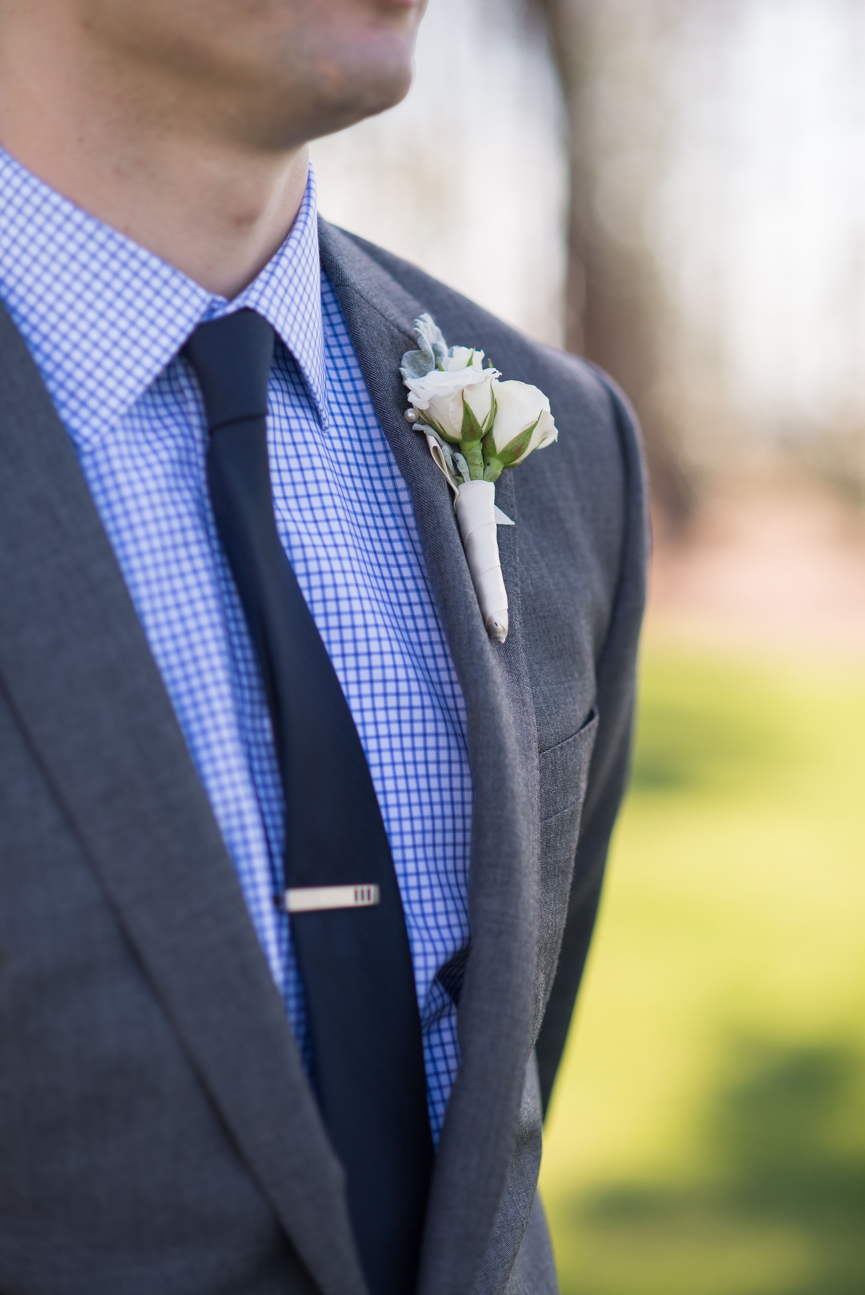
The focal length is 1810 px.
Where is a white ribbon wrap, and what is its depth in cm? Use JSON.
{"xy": [483, 553], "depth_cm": 70.0}
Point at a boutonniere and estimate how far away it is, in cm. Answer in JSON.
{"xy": [473, 447], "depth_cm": 71.6}
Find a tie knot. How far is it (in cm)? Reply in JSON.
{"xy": [232, 367], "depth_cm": 64.3}
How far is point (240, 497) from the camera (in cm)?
63.2
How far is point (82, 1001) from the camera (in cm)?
57.5
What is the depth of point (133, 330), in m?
0.637
